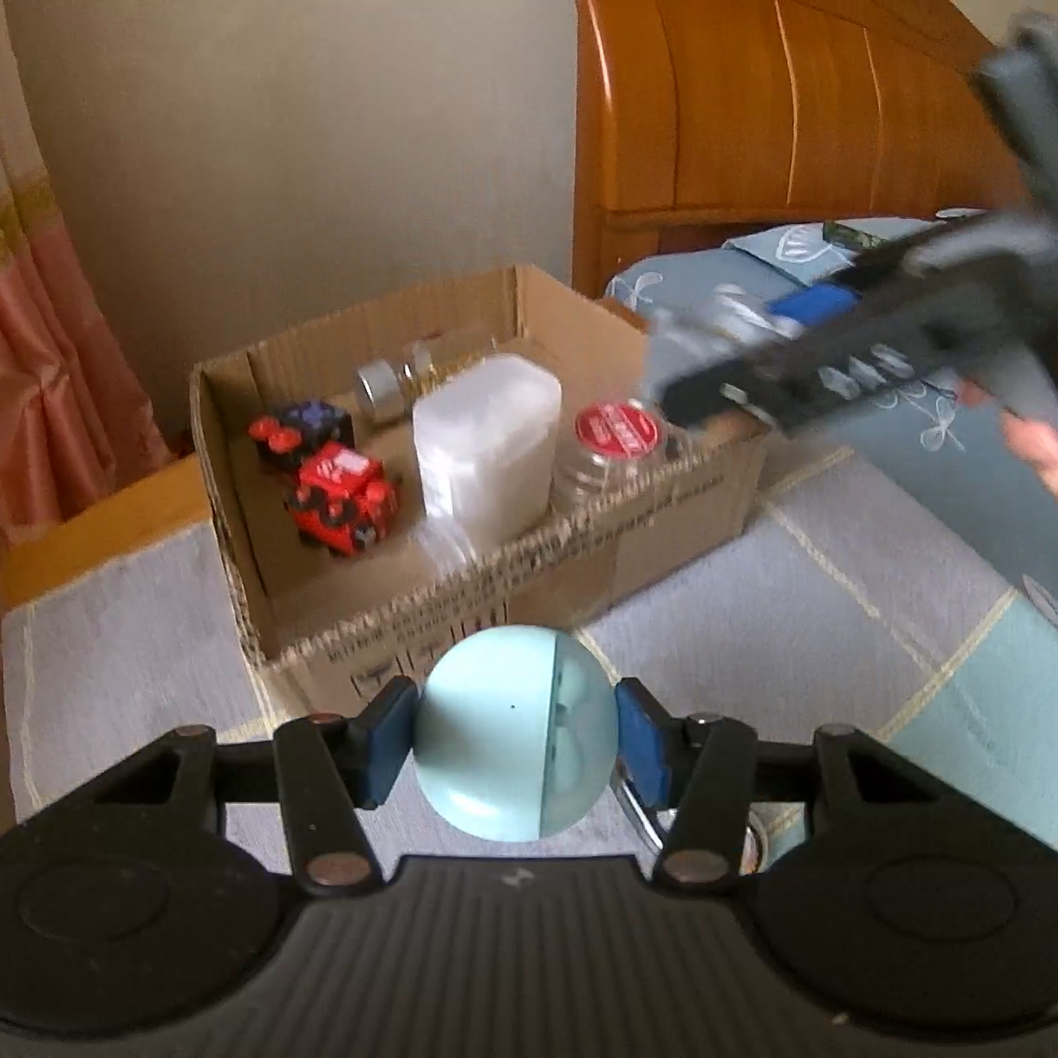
**Can you measure the red toy car @ (345, 501) to the wooden headboard @ (720, 115)? Answer in cm. Roughly is fine. Answer in a sentence.**
The actual distance between the red toy car @ (345, 501) and the wooden headboard @ (720, 115) is close to 82 cm.

**Quick check: the red toy car @ (345, 501) wider than 3 cm? Answer yes or no.**
yes

**Which is closer to where the photo was taken from, the red toy car @ (345, 501) or the cardboard box @ (377, 618)? Answer in a sentence.**
Of the red toy car @ (345, 501) and the cardboard box @ (377, 618), the shallower in depth is the cardboard box.

**the depth at the wooden headboard @ (720, 115)? Answer in cm. Roughly is fine. Answer in a sentence.**
The distance from the camera to the wooden headboard @ (720, 115) is 69 cm.

